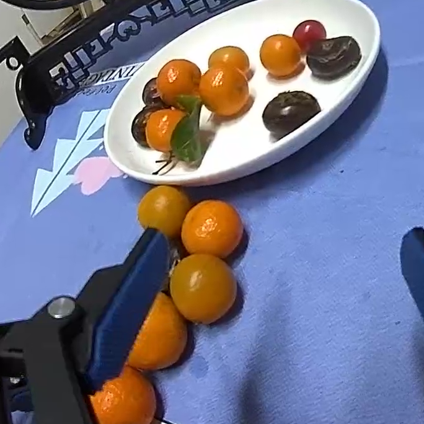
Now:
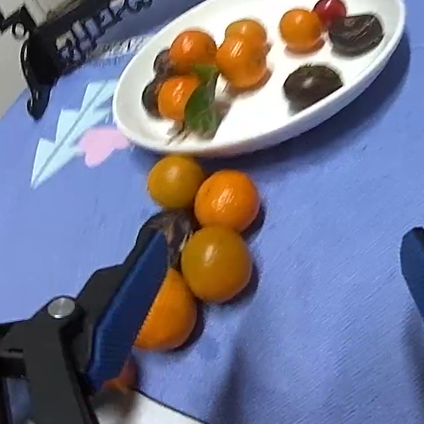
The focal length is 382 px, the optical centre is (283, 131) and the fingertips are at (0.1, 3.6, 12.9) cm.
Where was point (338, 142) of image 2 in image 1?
[316, 166]
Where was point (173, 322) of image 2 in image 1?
[164, 342]
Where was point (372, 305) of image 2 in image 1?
[353, 319]
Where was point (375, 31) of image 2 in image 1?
[352, 54]
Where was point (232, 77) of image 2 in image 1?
[215, 106]
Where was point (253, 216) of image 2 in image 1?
[236, 242]
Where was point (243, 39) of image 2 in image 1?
[225, 68]
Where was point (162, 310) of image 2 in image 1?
[153, 332]
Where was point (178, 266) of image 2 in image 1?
[167, 290]
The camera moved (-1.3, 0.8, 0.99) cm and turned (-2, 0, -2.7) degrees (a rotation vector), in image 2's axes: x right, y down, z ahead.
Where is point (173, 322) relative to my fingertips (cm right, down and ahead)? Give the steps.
Match in image 1: (164, 342)
Lens distortion: too large to triangulate
Depth by eye ≈ 15.7 cm
Right of the camera ≈ -5.1 cm
Down from the camera ≈ 8.9 cm
From the fingertips = (right, down, depth) − fingertips = (-5.1, 8.9, 15.7) − (0.1, 3.6, 12.9) = (-5.2, 5.3, 2.8) cm
Would closing now pinch that exact spot? no
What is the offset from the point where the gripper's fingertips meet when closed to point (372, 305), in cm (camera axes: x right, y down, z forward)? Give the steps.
Match in image 1: (353, 319)
Lens distortion: too large to triangulate
Depth by eye ≈ 16.0 cm
Right of the camera ≈ 4.2 cm
Down from the camera ≈ 8.1 cm
From the fingertips = (right, down, depth) − fingertips = (4.2, 8.1, 16.0) − (0.1, 3.6, 12.9) = (4.1, 4.5, 3.1) cm
Would closing now pinch that exact spot? no
